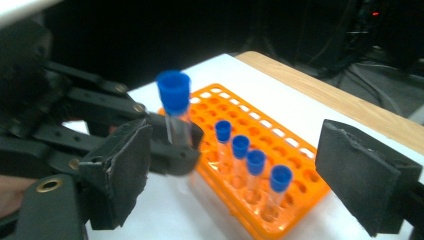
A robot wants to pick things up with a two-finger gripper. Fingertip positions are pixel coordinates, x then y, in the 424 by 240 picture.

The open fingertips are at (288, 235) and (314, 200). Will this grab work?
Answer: No

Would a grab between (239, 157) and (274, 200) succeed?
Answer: No

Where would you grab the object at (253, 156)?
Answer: [[240, 189], [269, 165]]

